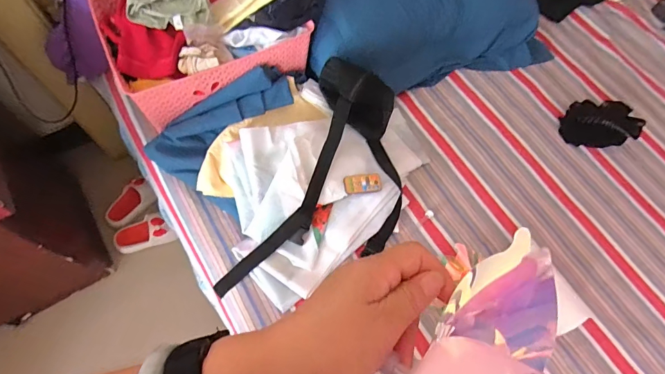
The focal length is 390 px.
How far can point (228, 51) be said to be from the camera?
797mm

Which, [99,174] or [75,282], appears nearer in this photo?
[75,282]

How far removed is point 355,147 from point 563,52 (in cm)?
72.2

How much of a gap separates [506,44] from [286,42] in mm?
609

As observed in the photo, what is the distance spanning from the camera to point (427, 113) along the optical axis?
1008mm

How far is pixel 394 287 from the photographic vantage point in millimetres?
240

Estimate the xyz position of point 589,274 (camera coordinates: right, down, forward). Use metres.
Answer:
(0.563, 0.192, 0.850)

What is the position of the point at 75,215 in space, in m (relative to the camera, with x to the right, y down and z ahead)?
(-0.841, 0.092, 1.266)

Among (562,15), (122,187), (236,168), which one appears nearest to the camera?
(236,168)

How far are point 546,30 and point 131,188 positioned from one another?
1.386 m

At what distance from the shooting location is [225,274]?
2.590ft

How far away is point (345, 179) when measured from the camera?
83.4 cm

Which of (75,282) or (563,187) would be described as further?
(75,282)

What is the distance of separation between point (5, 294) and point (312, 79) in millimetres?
898

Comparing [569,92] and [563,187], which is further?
[569,92]

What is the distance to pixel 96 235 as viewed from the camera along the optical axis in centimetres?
128.4

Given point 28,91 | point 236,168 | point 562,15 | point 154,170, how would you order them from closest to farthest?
point 236,168 → point 154,170 → point 28,91 → point 562,15

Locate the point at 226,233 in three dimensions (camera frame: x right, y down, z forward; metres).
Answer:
(-0.228, 0.101, 0.836)

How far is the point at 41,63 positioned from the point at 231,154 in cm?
64.8

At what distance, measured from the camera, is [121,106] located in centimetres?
93.4

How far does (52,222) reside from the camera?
120.8 centimetres

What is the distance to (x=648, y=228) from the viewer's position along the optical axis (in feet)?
2.957

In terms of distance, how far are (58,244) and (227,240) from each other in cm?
70.2
